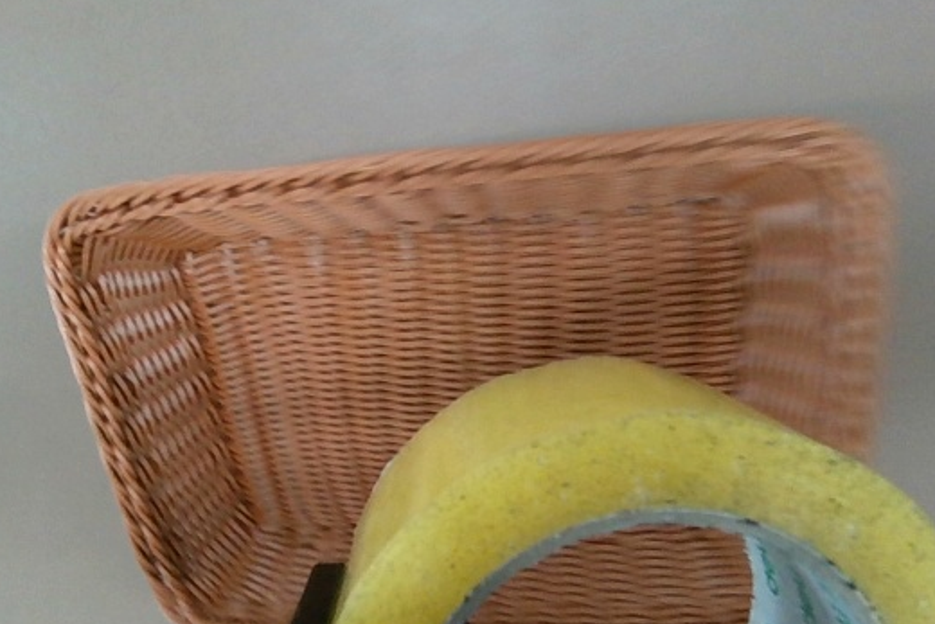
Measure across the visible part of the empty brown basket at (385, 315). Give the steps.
Actual size ≈ 34.7 cm
Opposite edges: (95, 430), (888, 251)
Size in the image = sqrt((888 - 95)^2 + (430 - 251)^2) = 813 px
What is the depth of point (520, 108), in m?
0.31
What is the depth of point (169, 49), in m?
0.32
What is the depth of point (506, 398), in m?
0.14
